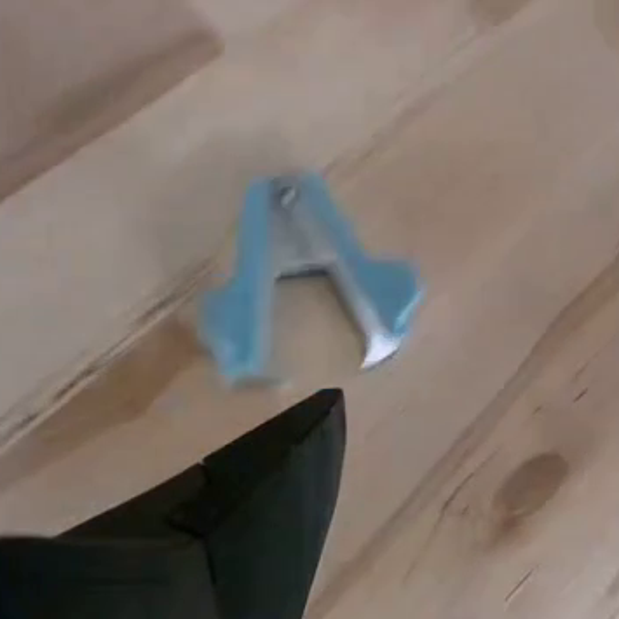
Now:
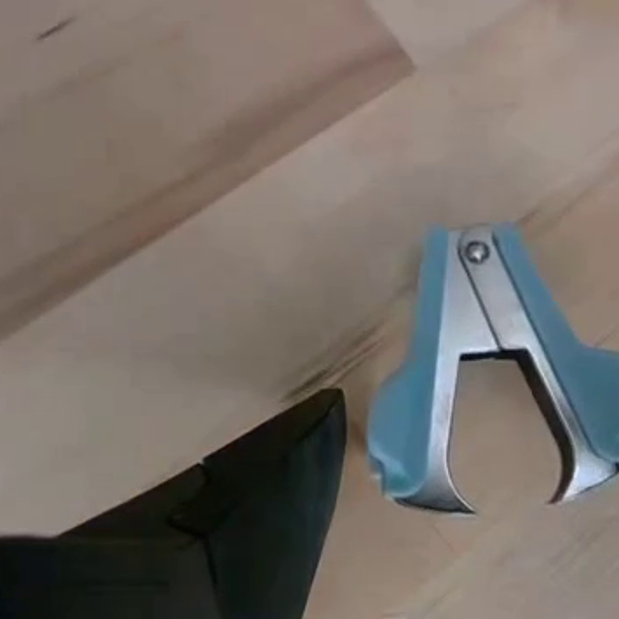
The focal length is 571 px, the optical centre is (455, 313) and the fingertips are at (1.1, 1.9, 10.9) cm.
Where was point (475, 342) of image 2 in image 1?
[289, 261]
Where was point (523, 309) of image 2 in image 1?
[326, 236]
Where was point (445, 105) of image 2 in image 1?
[253, 80]
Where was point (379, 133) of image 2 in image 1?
[198, 104]
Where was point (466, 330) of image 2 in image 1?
[281, 254]
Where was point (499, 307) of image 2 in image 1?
[307, 235]
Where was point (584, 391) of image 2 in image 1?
[375, 292]
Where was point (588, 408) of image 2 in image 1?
[378, 304]
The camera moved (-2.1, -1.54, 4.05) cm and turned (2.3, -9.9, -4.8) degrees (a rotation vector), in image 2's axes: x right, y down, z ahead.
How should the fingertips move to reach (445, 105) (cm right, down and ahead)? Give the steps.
Match in image 1: (253, 80)
Lens distortion: small
With the camera's turn undone = (253, 80) rotated by (-2.3, 9.9, 4.8) degrees = (378, 104)
Parallax in x = 378 - 445 = -67 px
Pixels from centre = 378 - 455 = -77 px
Depth = (focal length * move right - pixels from centre * move ahead) / parallax = (571 * (-2.1) - (-77) * 4.05) / (-67) = (-1199.1 - (-311.85)) / (-67) = -887.25 / (-67) = 13.2 cm
Right of the camera = (x - centre x) * depth / focal length = (445 - 455) * 13.2 / 571 = -0.2 cm
Down from the camera = (y - centre y) * depth / focal length = (105 - 313) * 13.2 / 571 = -4.8 cm
Offset = (right, down, depth) - fingertips = (-0.2, -4.8, 13.2) - (1.1, 1.9, 10.9) = (-1.3, -6.7, 2.3) cm
Is that point where the fingertips would close? no
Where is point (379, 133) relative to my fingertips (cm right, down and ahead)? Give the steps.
Match in image 1: (198, 104)
Lens distortion: small
With the camera's turn undone = (198, 104) rotated by (-2.3, 9.9, 4.8) degrees = (327, 125)
Parallax in x = 327 - 379 = -52 px
Pixels from centre = 327 - 455 = -128 px
Depth = (focal length * move right - pixels from centre * move ahead) / parallax = (571 * (-2.1) - (-128) * 4.05) / (-52) = (-1199.1 - (-518.4)) / (-52) = -680.7 / (-52) = 13.1 cm
Right of the camera = (x - centre x) * depth / focal length = (379 - 455) * 13.1 / 571 = -1.7 cm
Down from the camera = (y - centre y) * depth / focal length = (133 - 313) * 13.1 / 571 = -4.1 cm
Offset = (right, down, depth) - fingertips = (-1.7, -4.1, 13.1) - (1.1, 1.9, 10.9) = (-2.8, -6.0, 2.2) cm
Is that point where the fingertips would close? no
